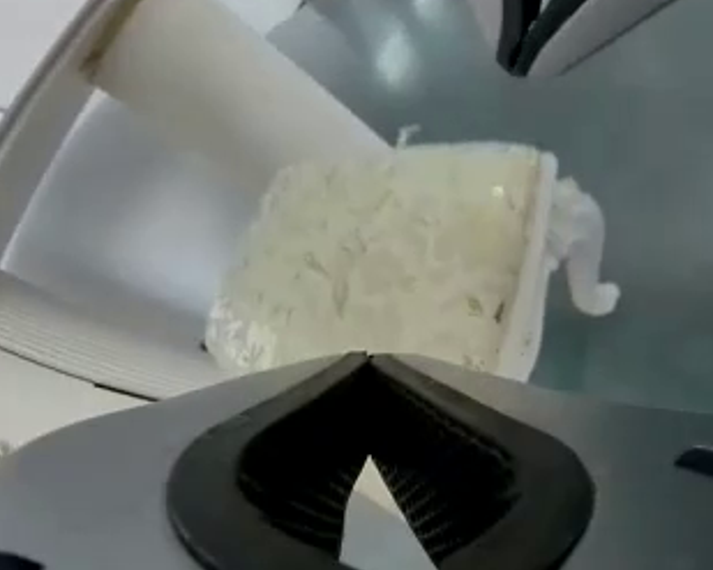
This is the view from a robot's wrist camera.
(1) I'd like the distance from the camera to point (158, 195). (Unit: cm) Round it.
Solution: 91 cm, roughly.
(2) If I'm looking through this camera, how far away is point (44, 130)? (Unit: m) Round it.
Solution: Its depth is about 0.42 m.
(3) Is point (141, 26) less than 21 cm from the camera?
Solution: No
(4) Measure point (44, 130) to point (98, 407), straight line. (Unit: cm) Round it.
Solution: Looks like 45 cm.
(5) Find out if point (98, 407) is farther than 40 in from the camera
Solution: No
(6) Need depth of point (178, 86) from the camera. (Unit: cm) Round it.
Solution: That's 49 cm.
